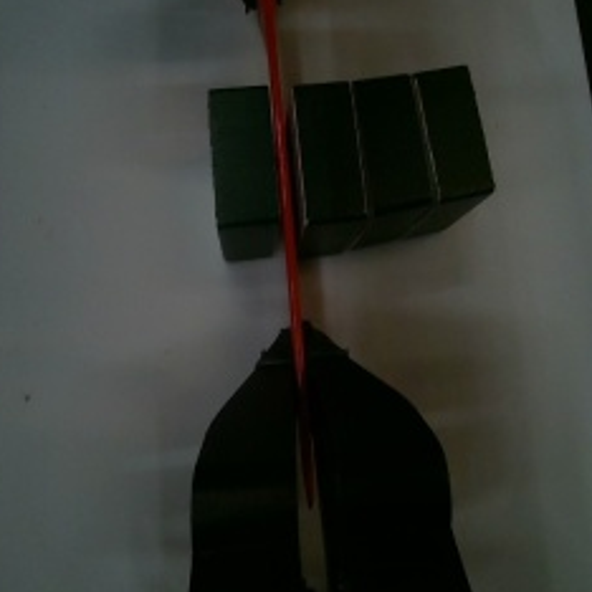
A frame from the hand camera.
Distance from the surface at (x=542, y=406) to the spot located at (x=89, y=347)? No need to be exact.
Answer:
156 mm.
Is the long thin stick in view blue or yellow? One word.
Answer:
Red
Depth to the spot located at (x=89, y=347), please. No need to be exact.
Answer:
123 mm.
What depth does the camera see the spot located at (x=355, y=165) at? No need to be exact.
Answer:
109 mm.
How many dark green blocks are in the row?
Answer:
There are four dark green blocks.
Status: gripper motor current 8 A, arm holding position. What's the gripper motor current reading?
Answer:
8 A
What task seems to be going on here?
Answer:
The gripper seems to be placing or pulling out a thin stick at a gap in a row of blocks.
